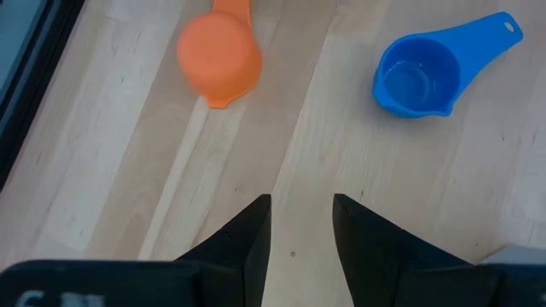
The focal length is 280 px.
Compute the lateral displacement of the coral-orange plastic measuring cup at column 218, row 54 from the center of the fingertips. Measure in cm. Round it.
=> 6 centimeters to the left
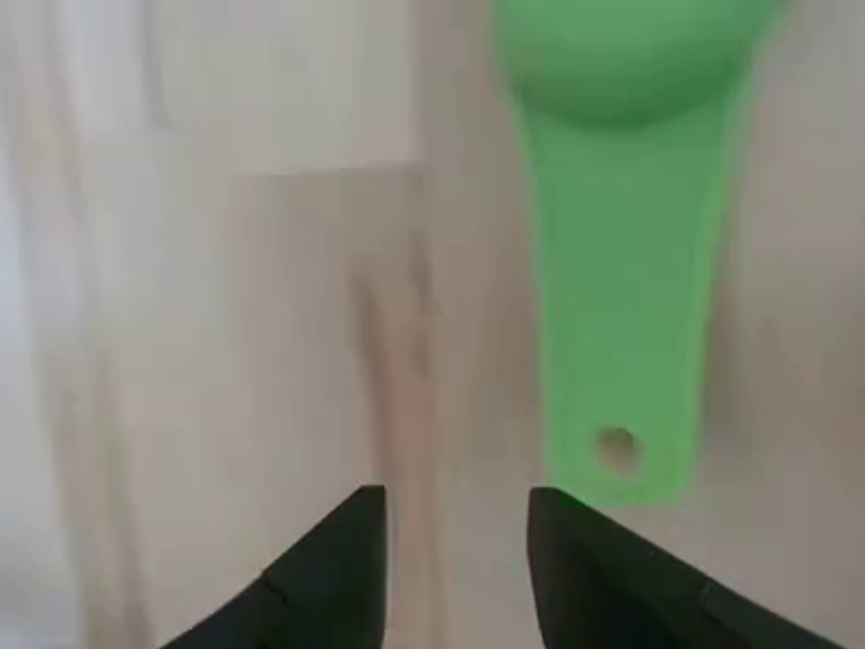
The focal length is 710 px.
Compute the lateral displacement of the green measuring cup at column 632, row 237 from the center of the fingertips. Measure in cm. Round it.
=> 3 centimeters to the right
